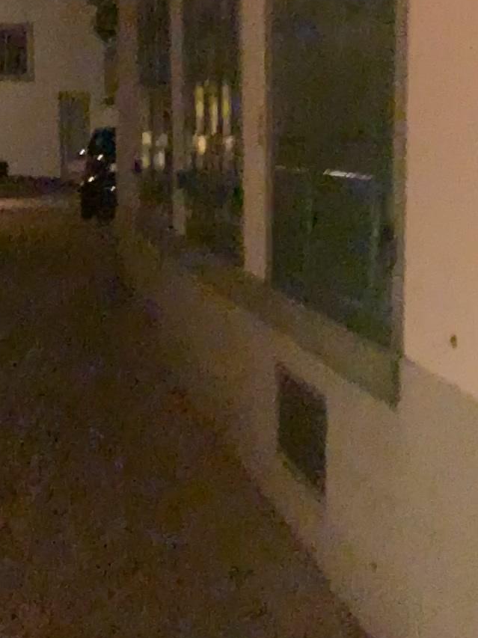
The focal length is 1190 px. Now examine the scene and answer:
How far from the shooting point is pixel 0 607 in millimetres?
3726

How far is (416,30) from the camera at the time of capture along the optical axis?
3057mm

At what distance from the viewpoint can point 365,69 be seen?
3500 millimetres

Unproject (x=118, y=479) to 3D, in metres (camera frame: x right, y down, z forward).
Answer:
(-0.47, 0.63, 4.73)

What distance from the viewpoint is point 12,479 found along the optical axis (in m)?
4.75

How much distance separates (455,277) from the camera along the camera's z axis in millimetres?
2864

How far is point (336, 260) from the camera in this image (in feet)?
12.7

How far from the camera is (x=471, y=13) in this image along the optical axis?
2645mm

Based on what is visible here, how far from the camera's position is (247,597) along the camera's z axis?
3750 mm

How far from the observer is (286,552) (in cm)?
412

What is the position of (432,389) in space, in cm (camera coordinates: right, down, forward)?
(49, 18, 303)
